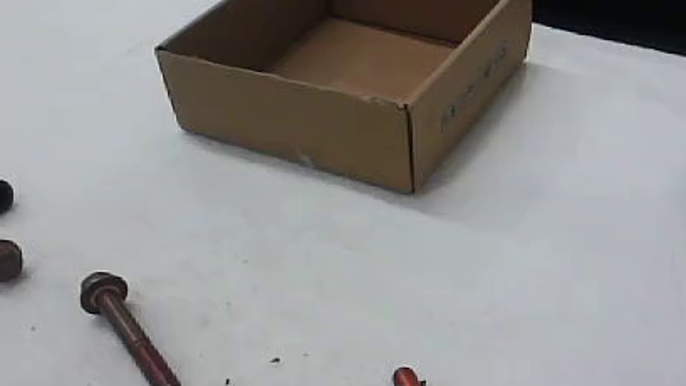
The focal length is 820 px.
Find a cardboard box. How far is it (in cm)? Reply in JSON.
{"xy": [349, 61], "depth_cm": 51.0}
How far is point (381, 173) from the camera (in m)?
0.42
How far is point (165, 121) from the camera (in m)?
0.47
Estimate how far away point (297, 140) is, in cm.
42.7
